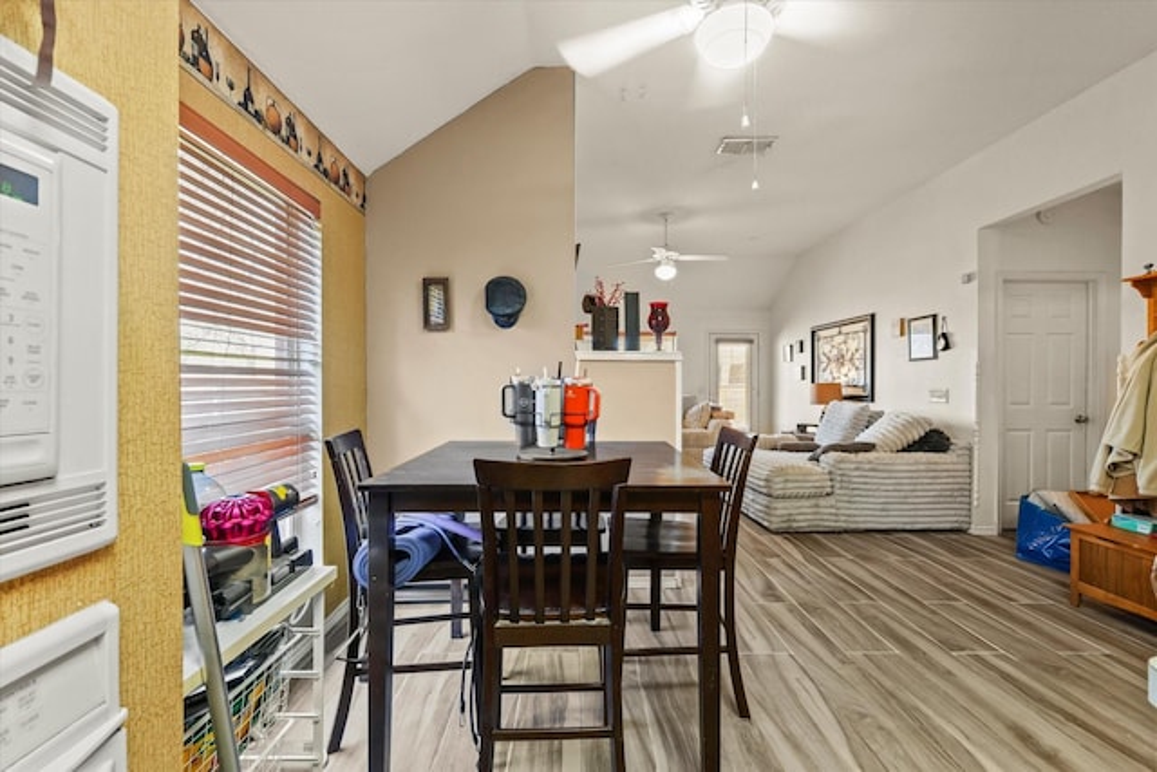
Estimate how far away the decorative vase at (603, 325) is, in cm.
341.4
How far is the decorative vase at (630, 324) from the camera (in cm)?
343.1
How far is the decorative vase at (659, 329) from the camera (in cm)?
332.4
